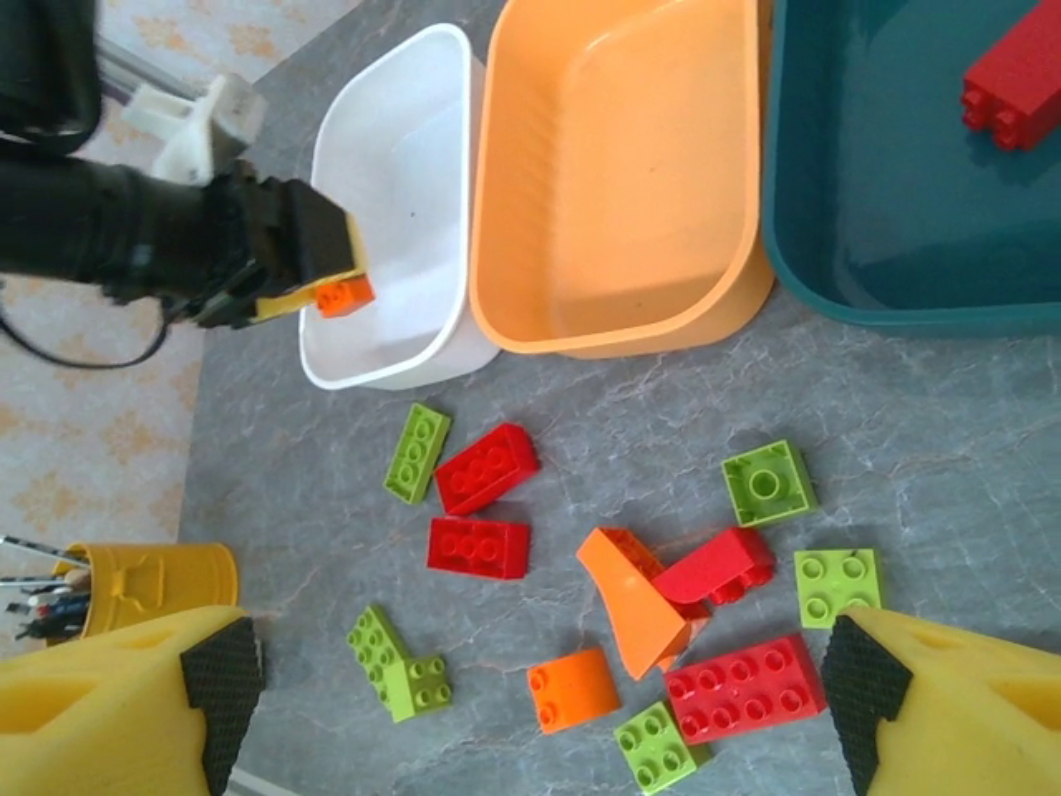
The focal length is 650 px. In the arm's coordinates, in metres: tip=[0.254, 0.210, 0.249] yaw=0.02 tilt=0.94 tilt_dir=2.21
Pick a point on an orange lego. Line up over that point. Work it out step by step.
Orange lego: at (572, 689)
Going straight down, the gripper lands at: (876, 591)
Error right in the image ~ -0.145 m
Error up in the image ~ -0.050 m
Image right, in the arm's axes = (cos(yaw), sin(yaw)) = (cos(0.02), sin(0.02)) = (1.000, 0.020)
Image up, in the arm's axes = (-sin(yaw), cos(yaw)) = (-0.020, 1.000)
Move = error right * image right + error up * image up = -0.145 * (1.000, 0.020) + (-0.050) * (-0.020, 1.000) = (-0.144, -0.053) m
Goal = tip + move = (0.254, 0.210) + (-0.144, -0.053) = (0.110, 0.157) m
Distance to move = sqrt((-0.144)**2 + (-0.053)**2) = 0.153 m
Lined up to begin with (within 0.02 m)? 0.153 >= 0.02, so no
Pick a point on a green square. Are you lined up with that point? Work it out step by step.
Green square: at (834, 579)
Going straight down, the gripper lands at: (876, 591)
Error right in the image ~ -0.015 m
Error up in the image ~ 0.004 m
Image right, in the arm's axes = (cos(yaw), sin(yaw)) = (cos(0.02), sin(0.02)) = (1.000, 0.020)
Image up, in the arm's axes = (-sin(yaw), cos(yaw)) = (-0.020, 1.000)
Move = error right * image right + error up * image up = -0.015 * (1.000, 0.020) + 0.004 * (-0.020, 1.000) = (-0.015, 0.004) m
Goal = tip + move = (0.254, 0.210) + (-0.015, 0.004) = (0.239, 0.214) m
Distance to move = sqrt((-0.015)**2 + 0.004**2) = 0.016 m
Lined up (within 0.02 m)? 0.016 < 0.02, so yes
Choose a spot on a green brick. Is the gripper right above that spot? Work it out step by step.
Green brick: at (768, 481)
Going straight down, the gripper lands at: (876, 591)
Error right in the image ~ -0.040 m
Error up in the image ~ 0.047 m
Image right, in the arm's axes = (cos(yaw), sin(yaw)) = (cos(0.02), sin(0.02)) = (1.000, 0.020)
Image up, in the arm's axes = (-sin(yaw), cos(yaw)) = (-0.020, 1.000)
Move = error right * image right + error up * image up = -0.040 * (1.000, 0.020) + 0.047 * (-0.020, 1.000) = (-0.041, 0.046) m
Goal = tip + move = (0.254, 0.210) + (-0.041, 0.046) = (0.213, 0.256) m
Distance to move = sqrt((-0.041)**2 + 0.046**2) = 0.062 m
Lined up (within 0.02 m)? 0.062 >= 0.02, so no
